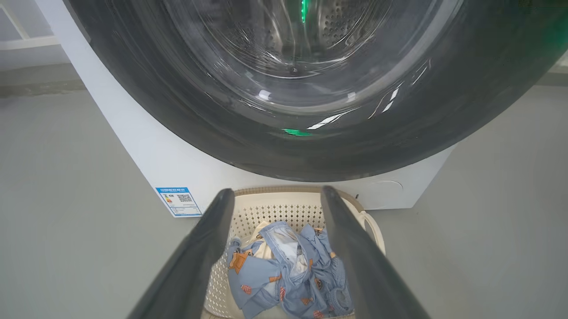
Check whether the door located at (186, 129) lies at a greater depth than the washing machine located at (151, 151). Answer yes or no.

no

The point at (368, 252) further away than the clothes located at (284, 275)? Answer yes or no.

no

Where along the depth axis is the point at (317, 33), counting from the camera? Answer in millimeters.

294 mm

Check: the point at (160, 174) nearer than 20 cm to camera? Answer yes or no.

no

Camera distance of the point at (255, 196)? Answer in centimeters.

44.0 cm

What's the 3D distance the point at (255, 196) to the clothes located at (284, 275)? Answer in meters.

0.150 m

